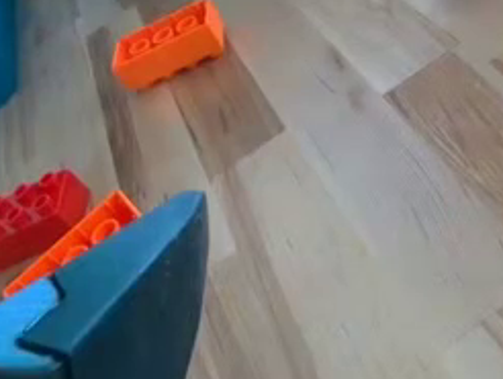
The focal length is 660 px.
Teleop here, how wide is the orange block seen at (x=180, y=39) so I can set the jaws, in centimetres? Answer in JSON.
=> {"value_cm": 3.4}
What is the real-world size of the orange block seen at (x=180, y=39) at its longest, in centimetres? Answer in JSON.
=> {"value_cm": 6.8}
